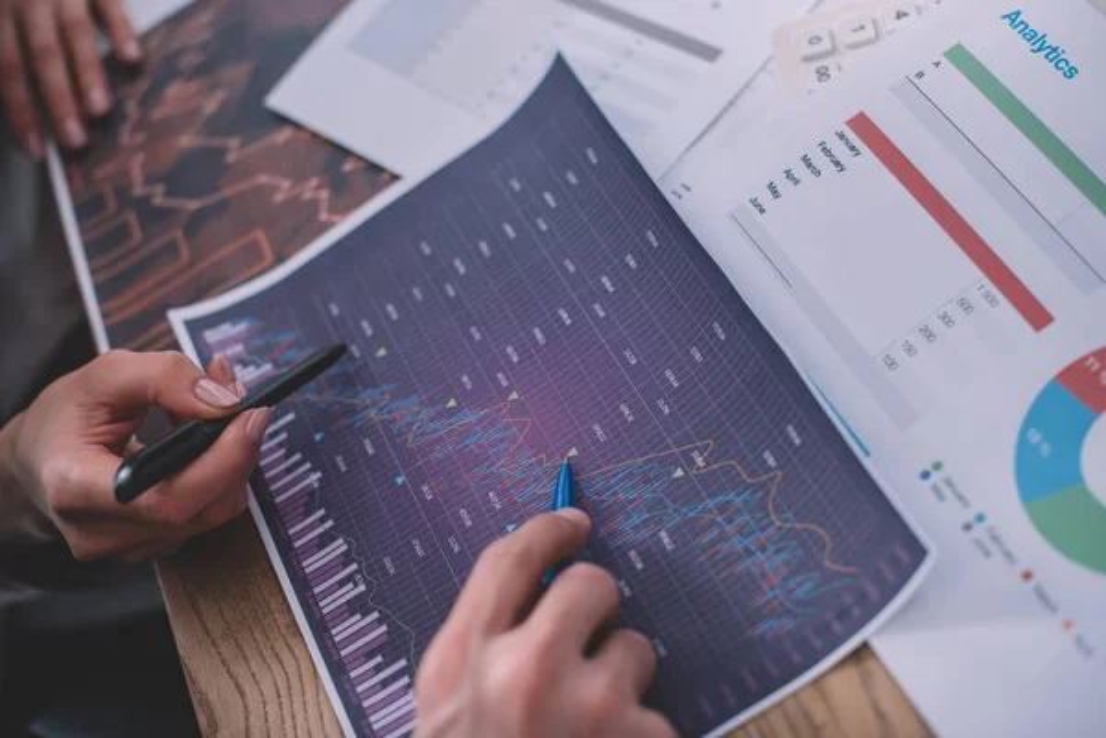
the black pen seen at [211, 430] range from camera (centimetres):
55
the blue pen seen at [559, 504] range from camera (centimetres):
53
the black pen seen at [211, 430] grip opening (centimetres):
1
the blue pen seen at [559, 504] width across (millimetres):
8
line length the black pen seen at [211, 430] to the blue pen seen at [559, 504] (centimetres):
16
